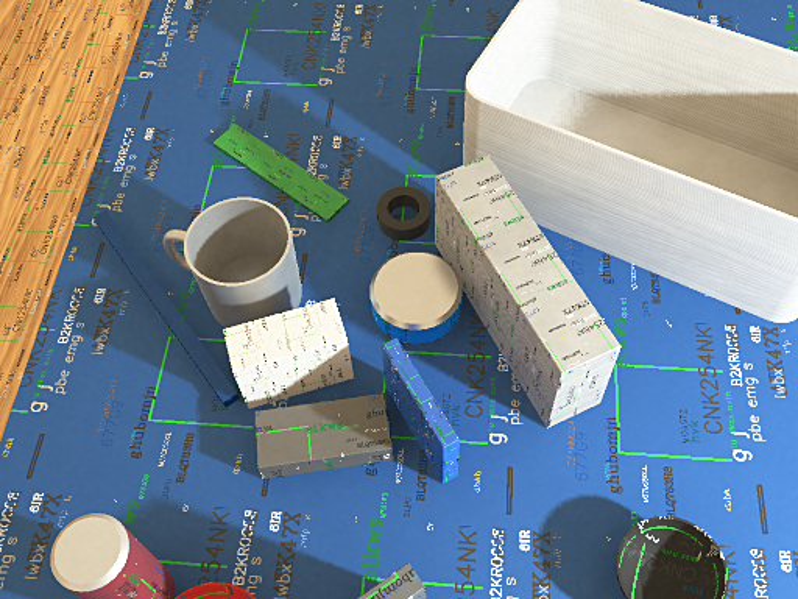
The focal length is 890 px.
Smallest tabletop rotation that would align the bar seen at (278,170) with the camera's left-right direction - 40°
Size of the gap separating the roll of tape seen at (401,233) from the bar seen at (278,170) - 3.3 centimetres
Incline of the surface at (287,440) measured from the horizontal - 0°
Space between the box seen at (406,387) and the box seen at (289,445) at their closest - 0.8 centimetres
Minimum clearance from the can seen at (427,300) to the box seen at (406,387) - 3.6 centimetres
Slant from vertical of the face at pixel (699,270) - 0°
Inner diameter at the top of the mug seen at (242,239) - 8.9 centimetres
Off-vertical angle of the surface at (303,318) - 90°
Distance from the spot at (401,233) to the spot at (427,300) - 9.6 centimetres
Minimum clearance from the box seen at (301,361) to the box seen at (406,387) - 3.0 centimetres
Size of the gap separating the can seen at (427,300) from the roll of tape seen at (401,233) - 3.4 centimetres
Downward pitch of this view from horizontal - 59°
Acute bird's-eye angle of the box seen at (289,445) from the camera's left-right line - 8°
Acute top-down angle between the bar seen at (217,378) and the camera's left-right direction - 53°
